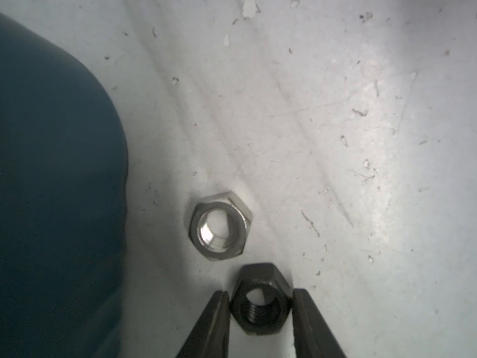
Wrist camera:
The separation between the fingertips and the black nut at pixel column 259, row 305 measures 0.6 centimetres.
